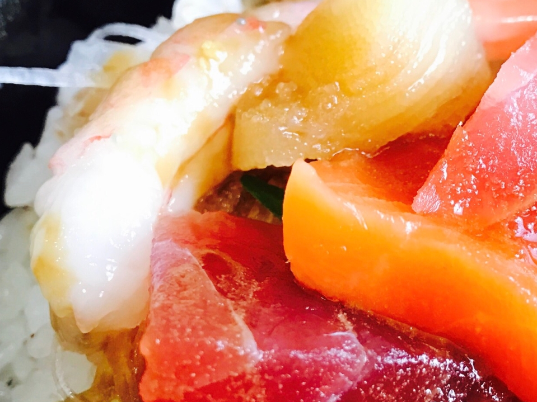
[request] Taking depth into account, what's the distance between the surface at (x=171, y=162) and the surface at (x=20, y=147)? Roughly is fine.
[reply] Approximately 0.03 m.
[request] The surface at (x=173, y=297) vs the surface at (x=20, y=147): is the first one nearer the camera? True or false?
[reply] true
[request] What's the distance from my viewpoint to the raw shrimp? Roughly is fine.
[reply] It's 0.11 m away.
[request] distance camera the surface at (x=155, y=186)
Roughly is fine.
[reply] Maybe 0.12 m.
[request] Find the distance between the surface at (x=171, y=162) and the camera. Roughly is fine.
[reply] Its depth is about 0.12 m.
